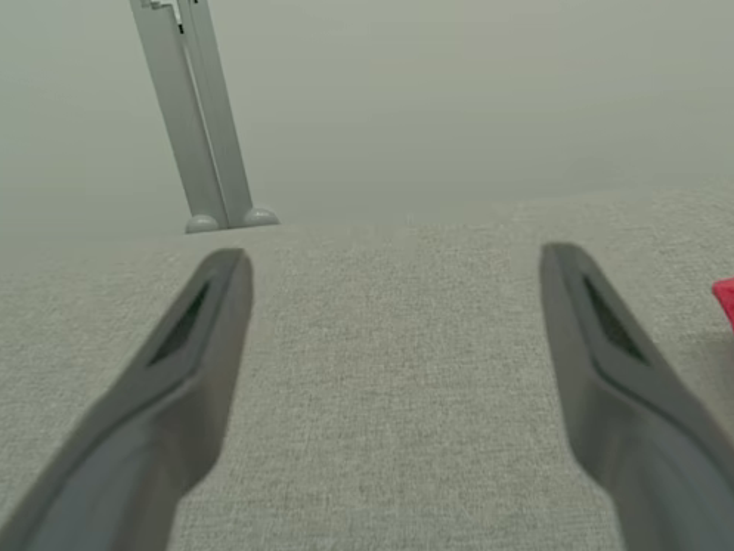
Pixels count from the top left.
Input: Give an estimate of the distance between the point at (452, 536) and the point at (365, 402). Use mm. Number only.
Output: 74
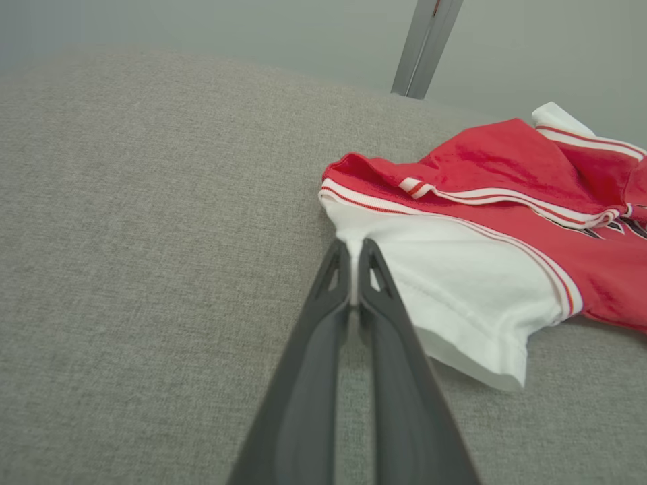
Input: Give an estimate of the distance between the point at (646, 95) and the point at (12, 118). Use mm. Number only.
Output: 965
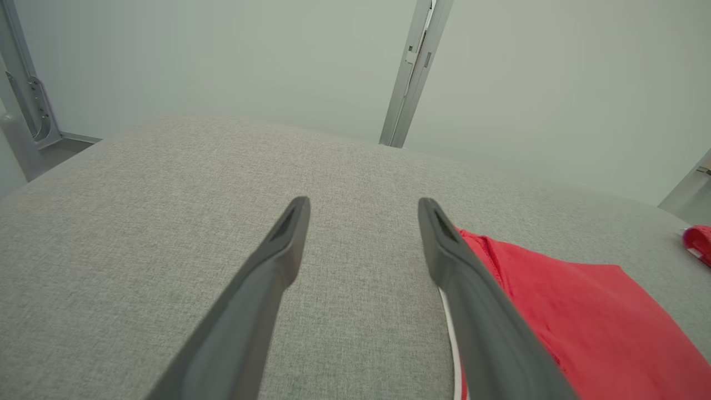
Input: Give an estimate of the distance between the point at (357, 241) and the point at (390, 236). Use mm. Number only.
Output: 35
